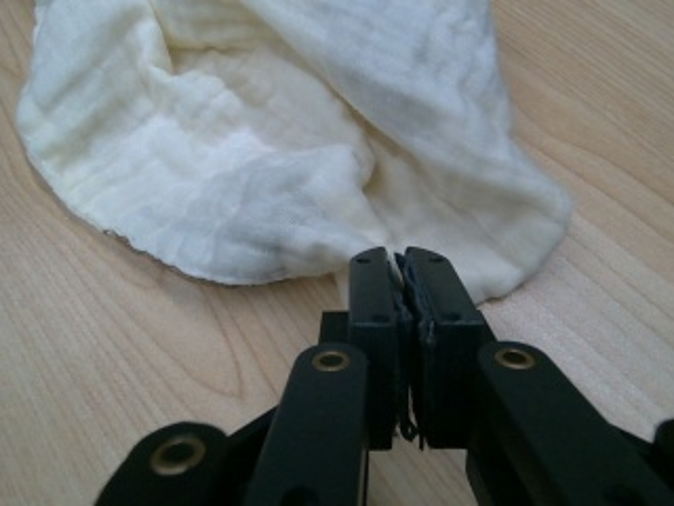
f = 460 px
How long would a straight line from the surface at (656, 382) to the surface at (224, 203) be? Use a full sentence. The Euclidean distance from the surface at (656, 382) to the surface at (224, 203) measures 12 centimetres.
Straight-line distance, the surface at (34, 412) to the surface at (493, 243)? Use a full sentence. A string stretched from the surface at (34, 412) to the surface at (493, 243) would measure 12 centimetres.
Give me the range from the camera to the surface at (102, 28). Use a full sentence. The distance from the camera to the surface at (102, 28) comes out to 13 centimetres.
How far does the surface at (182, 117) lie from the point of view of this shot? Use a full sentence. The camera sees the surface at (182, 117) at a depth of 13 centimetres.
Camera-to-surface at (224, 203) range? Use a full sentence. The distance from the camera to the surface at (224, 203) comes out to 11 centimetres.
